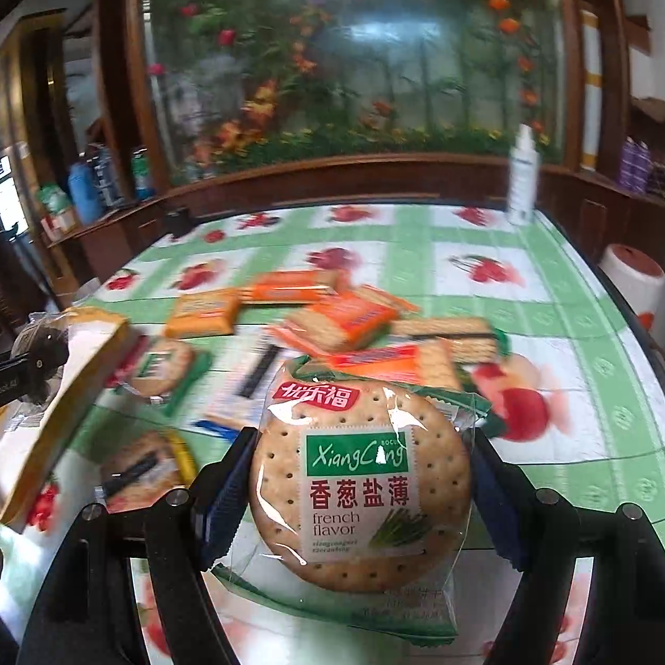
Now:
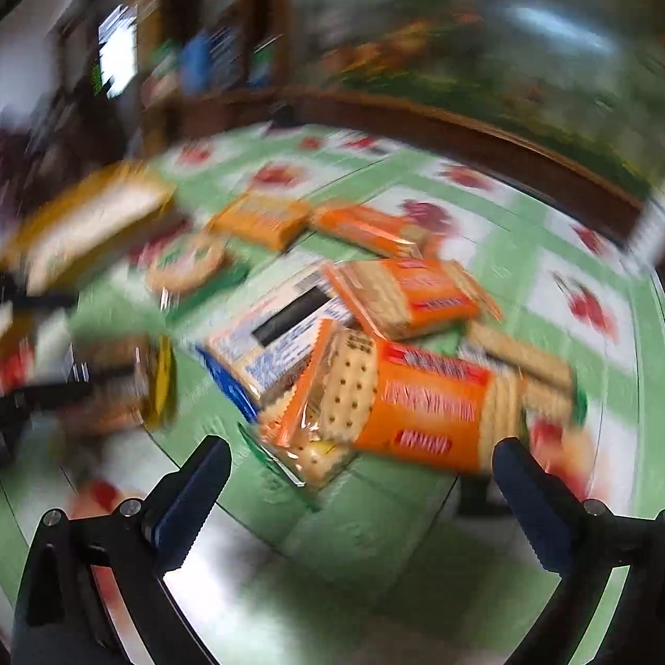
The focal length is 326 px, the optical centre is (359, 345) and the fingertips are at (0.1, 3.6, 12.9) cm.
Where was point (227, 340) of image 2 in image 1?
[219, 405]
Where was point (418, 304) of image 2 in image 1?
[348, 325]
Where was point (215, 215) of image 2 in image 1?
[165, 323]
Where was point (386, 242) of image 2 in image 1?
[307, 292]
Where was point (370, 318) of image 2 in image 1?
[318, 348]
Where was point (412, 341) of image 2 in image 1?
[354, 352]
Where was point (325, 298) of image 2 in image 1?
[280, 349]
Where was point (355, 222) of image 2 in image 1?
[277, 287]
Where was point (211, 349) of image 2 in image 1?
[210, 417]
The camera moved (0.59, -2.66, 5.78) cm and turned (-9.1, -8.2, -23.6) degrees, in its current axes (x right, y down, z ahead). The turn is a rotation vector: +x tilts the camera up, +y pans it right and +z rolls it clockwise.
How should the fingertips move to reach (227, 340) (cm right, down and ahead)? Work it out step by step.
Match in image 1: (219, 405)
Lens distortion: too large to triangulate
Estimated depth: about 18.3 cm
Right of the camera: about -7.9 cm
Down from the camera: about -0.3 cm
Offset = (right, down, depth) - fingertips = (-7.9, -0.3, 18.3) - (0.1, 3.6, 12.9) = (-8.0, -3.9, 5.4) cm
Would closing now pinch that exact spot? no
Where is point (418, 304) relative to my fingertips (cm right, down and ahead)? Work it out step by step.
Match in image 1: (348, 325)
Lens distortion: small
Without the rotation = (348, 325) rotated by (9.1, 8.2, 23.6) degrees = (414, 280)
Parallax in y = 280 - 304 = -24 px
Pixels from centre = 280 - 345 = -65 px
Depth = (focal length * move down - pixels from centre * move ahead) / parallax = (326 * (-2.66) - (-65) * 5.78) / (-24) = (-867.16 - (-375.7)) / (-24) = -491.46 / (-24) = 20.5 cm
Right of the camera = (x - centre x) * depth / focal length = (418 - 359) * 20.5 / 326 = 3.7 cm
Down from the camera = (y - centre y) * depth / focal length = (304 - 345) * 20.5 / 326 = -2.6 cm
Offset = (right, down, depth) - fingertips = (3.7, -2.6, 20.5) - (0.1, 3.6, 12.9) = (3.6, -6.2, 7.6) cm
Would closing now pinch that exact spot? no
